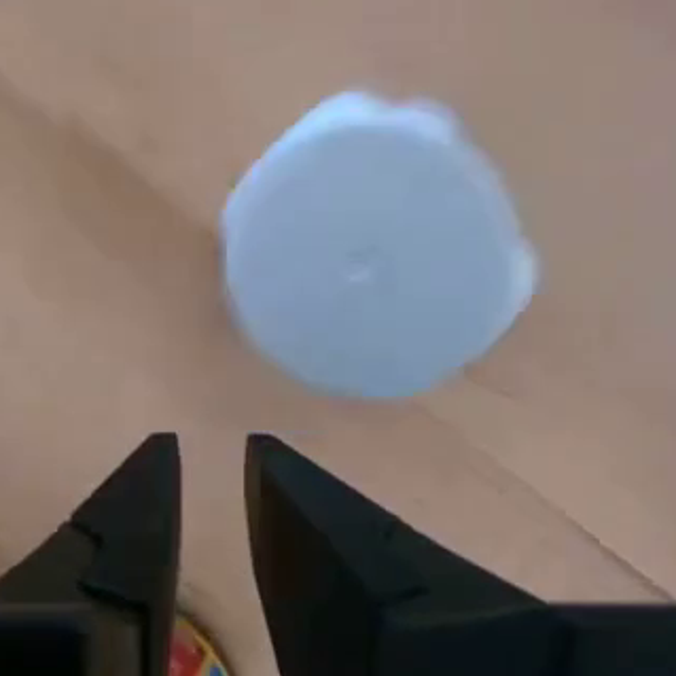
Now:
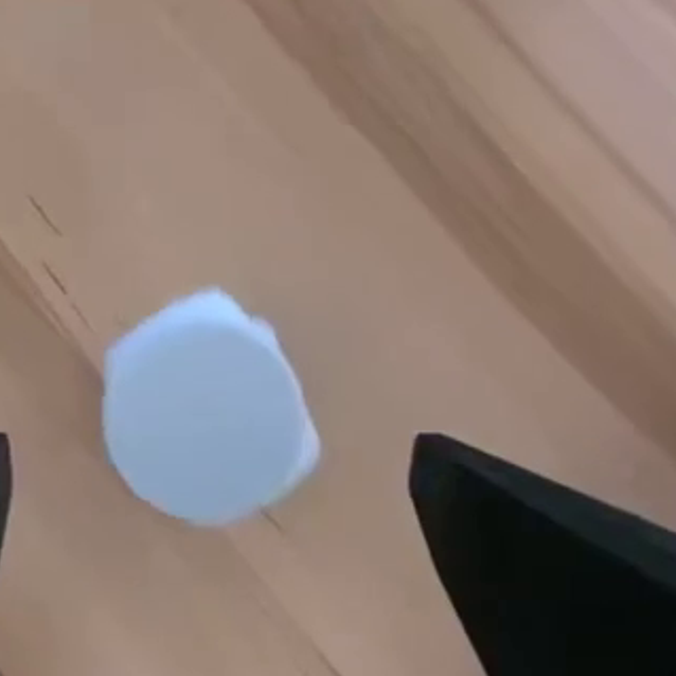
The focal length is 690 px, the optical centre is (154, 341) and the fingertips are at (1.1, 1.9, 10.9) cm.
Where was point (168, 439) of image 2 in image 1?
[322, 289]
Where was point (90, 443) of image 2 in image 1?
[224, 321]
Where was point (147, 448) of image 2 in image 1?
[291, 310]
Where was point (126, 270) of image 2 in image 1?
[227, 106]
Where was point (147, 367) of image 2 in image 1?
[267, 205]
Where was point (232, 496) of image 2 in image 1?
[424, 361]
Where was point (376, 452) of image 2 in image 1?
[612, 263]
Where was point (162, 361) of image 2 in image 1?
[286, 191]
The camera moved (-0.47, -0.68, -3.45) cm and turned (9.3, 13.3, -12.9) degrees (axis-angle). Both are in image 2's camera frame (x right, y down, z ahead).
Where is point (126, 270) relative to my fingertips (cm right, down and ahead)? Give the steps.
Same point in image 1: (227, 106)
Lens distortion: small
With the camera's turn undone = (227, 106) rotated by (-9.3, -13.3, 12.9) degrees = (104, 229)
Shift in y = 229 - 270 = -41 px
Pixels from centre = 229 - 341 = -112 px
Depth = (focal length * move down - pixels from centre * move ahead) / shift = (690 * (-0.68) - (-112) * (-3.45)) / (-41) = (-469.2 - 386.4) / (-41) = -855.6 / (-41) = 20.9 cm
Right of the camera = (x - centre x) * depth / focal length = (126 - 154) * 20.9 / 690 = -0.8 cm
Down from the camera = (y - centre y) * depth / focal length = (270 - 341) * 20.9 / 690 = -2.2 cm
Offset = (right, down, depth) - fingertips = (-0.8, -2.2, 20.9) - (1.1, 1.9, 10.9) = (-1.9, -4.1, 10.0) cm
Would closing now pinch that exact spot? no
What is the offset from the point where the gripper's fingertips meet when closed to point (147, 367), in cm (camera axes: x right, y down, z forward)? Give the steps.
Same point in image 1: (267, 205)
Lens distortion: small
With the camera's turn undone = (267, 205) rotated by (-9.3, -13.3, 12.9) degrees = (120, 329)
Shift in y = 329 - 367 = -38 px
Pixels from centre = 329 - 341 = -12 px
Depth = (focal length * move down - pixels from centre * move ahead) / shift = (690 * (-0.68) - (-12) * (-3.45)) / (-38) = (-469.2 - 41.4) / (-38) = -510.6 / (-38) = 13.4 cm
Right of the camera = (x - centre x) * depth / focal length = (147 - 154) * 13.4 / 690 = -0.1 cm
Down from the camera = (y - centre y) * depth / focal length = (367 - 341) * 13.4 / 690 = 0.5 cm
Offset = (right, down, depth) - fingertips = (-0.1, 0.5, 13.4) - (1.1, 1.9, 10.9) = (-1.2, -1.4, 2.5) cm
Would closing now pinch that exact spot? no
